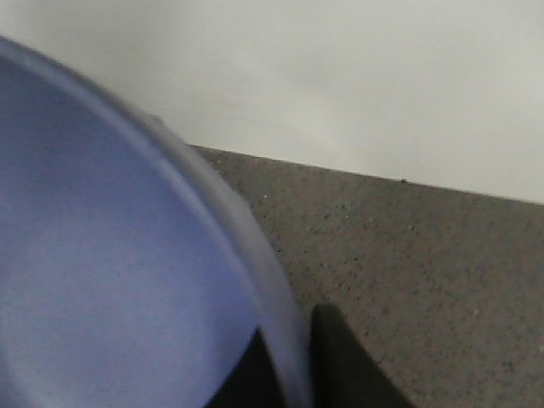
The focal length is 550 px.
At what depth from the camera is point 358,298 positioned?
0.401 m

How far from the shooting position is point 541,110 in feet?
1.209

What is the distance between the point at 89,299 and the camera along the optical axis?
0.172 meters

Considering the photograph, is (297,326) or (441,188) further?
(441,188)

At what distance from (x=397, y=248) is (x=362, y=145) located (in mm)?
84

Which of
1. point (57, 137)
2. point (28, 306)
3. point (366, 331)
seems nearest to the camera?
point (57, 137)

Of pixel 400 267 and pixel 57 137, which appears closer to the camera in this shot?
pixel 57 137

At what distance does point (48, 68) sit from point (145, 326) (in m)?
0.080

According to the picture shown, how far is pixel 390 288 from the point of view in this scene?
1.330ft

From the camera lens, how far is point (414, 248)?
421mm

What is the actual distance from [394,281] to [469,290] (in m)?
0.057

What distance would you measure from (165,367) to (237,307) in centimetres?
3.3

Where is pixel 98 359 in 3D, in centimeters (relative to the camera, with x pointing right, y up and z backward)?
(-5.3, -4.8, -17.3)

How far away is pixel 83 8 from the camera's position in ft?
1.124

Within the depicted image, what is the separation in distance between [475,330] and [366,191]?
0.439 ft

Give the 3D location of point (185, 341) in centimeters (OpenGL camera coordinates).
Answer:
(-2.5, -4.1, -16.5)

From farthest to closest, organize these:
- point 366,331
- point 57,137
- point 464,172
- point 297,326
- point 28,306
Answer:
point 464,172 → point 366,331 → point 28,306 → point 57,137 → point 297,326

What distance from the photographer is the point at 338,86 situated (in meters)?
0.364

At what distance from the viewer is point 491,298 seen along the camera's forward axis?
0.405 metres

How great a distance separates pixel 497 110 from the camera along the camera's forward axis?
0.370 meters

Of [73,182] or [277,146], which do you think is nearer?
[73,182]

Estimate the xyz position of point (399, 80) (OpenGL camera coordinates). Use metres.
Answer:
(0.083, 0.081, -0.354)

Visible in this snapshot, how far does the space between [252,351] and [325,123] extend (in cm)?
32.0
